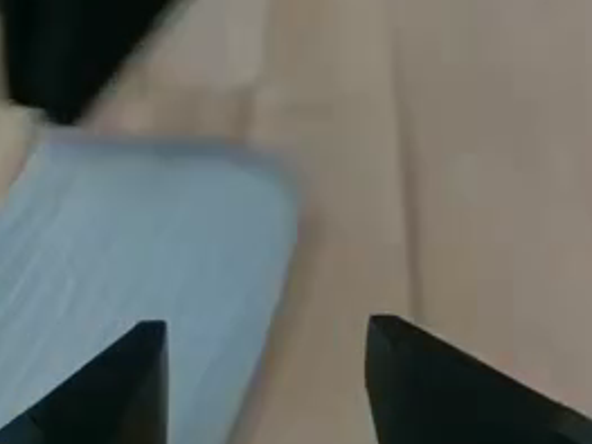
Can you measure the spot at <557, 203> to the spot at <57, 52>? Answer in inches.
About 5.0 inches
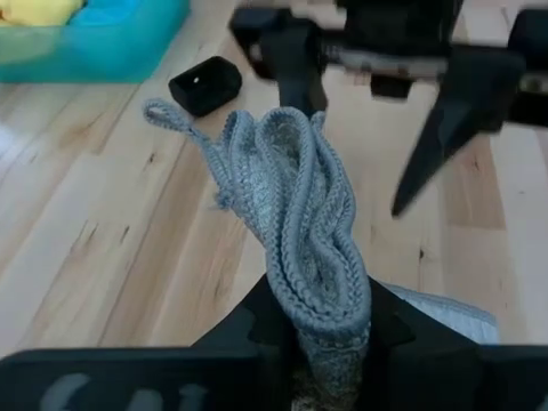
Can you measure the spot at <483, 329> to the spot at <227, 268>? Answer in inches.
About 6.3 inches
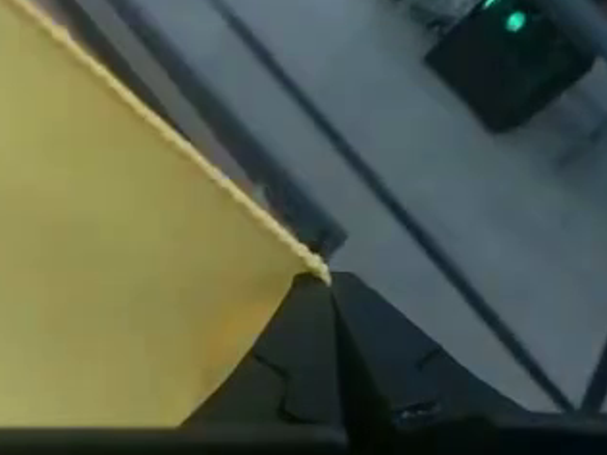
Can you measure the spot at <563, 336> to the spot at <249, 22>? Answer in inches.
About 61.5 inches
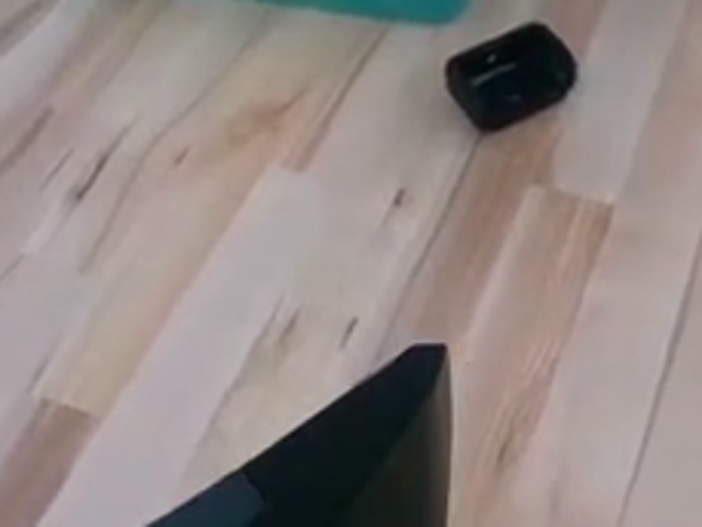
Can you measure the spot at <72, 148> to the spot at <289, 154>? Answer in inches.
About 4.5 inches
